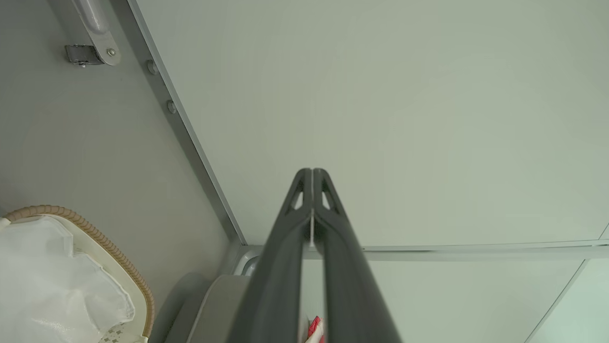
the pale wall panel at (415, 113) to the surface at (46, 123) straight line - 0.706 meters.
the surface at (131, 310) to the surface at (483, 41) straight line - 0.791 meters.
the surface at (312, 96) to the surface at (172, 72) straight line - 0.338 meters.
the surface at (450, 268) to the surface at (150, 64) straight line - 1.087 meters.
the surface at (450, 268) depth - 0.843 meters.
range to the pale wall panel at (415, 113) - 0.564 meters.
